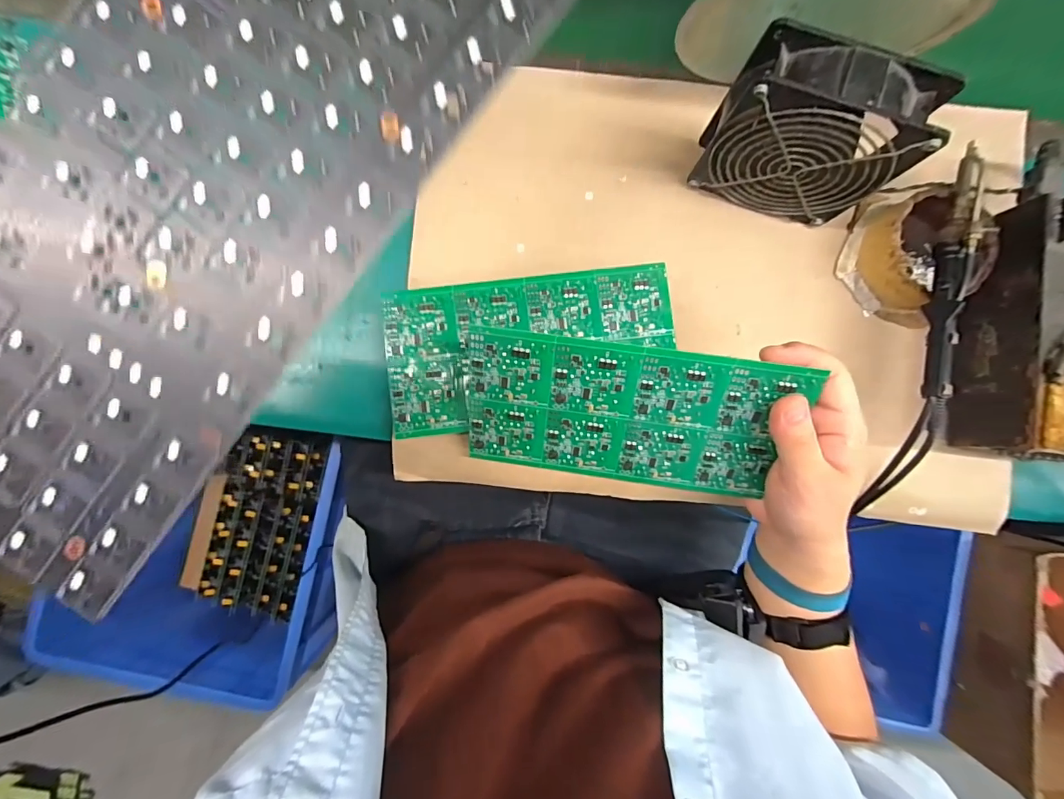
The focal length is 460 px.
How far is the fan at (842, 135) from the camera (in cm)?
32.0
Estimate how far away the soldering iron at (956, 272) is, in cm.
32.7
